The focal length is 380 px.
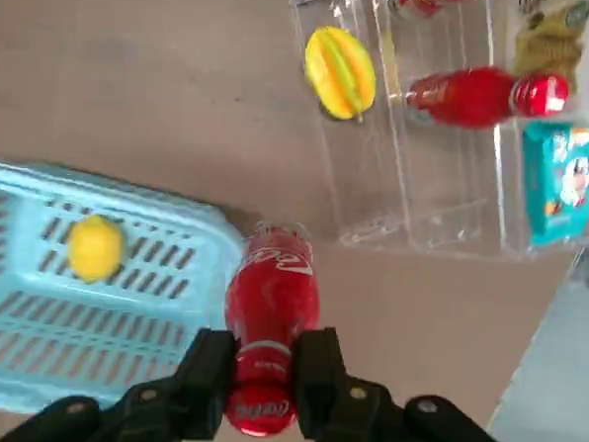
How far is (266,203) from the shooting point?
0.513m

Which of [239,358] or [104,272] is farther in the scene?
[104,272]

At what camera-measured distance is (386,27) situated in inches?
18.41

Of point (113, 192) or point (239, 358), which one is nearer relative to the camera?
point (239, 358)

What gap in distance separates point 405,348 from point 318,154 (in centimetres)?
33.6

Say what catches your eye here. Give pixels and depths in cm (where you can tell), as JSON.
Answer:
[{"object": "clear rack", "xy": [368, 193]}, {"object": "yellow fruit", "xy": [93, 247], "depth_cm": 44.6}, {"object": "red drink bottle", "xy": [272, 302]}, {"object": "blue basket", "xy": [32, 320], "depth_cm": 44.9}]

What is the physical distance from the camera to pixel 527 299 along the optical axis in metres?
0.597

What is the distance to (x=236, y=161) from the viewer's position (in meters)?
0.494

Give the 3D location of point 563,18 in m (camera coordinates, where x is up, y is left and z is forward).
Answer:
(0.145, -0.193, 0.276)

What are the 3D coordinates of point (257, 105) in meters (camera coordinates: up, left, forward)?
(0.144, 0.046, 0.478)

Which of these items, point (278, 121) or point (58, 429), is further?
point (278, 121)

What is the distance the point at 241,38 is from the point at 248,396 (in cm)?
43.6

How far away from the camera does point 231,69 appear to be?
1.520 ft

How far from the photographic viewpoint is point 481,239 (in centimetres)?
55.7

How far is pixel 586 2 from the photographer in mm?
258

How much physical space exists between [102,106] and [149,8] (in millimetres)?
126

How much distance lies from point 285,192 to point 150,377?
27.5cm

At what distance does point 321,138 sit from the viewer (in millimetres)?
497
